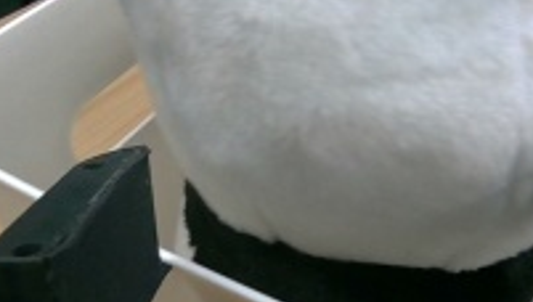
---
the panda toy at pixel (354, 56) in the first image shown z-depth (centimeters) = 10.1
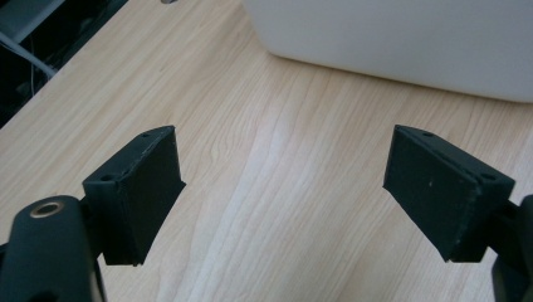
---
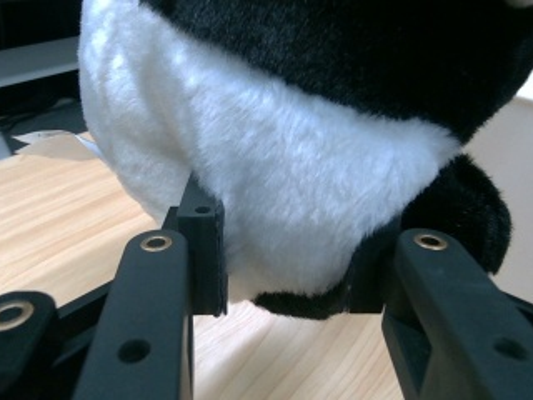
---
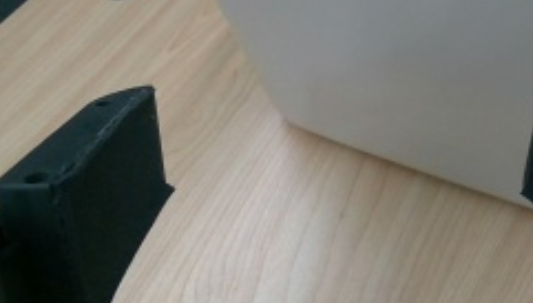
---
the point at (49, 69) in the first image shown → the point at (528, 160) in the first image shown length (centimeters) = 14.7
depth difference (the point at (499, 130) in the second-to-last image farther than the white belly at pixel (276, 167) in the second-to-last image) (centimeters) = 10.5
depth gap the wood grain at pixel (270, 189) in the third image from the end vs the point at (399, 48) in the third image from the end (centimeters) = 3.1
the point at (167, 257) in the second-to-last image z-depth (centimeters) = 7.2
